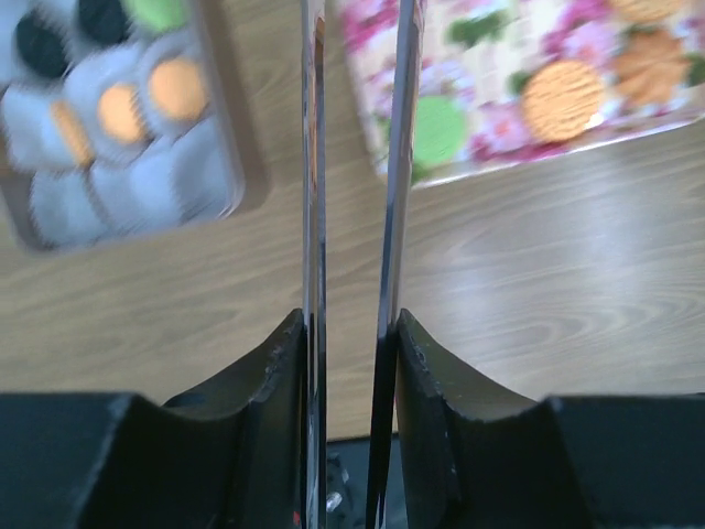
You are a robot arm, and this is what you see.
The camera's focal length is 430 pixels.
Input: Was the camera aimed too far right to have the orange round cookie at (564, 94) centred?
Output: no
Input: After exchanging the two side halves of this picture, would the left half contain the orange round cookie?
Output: yes
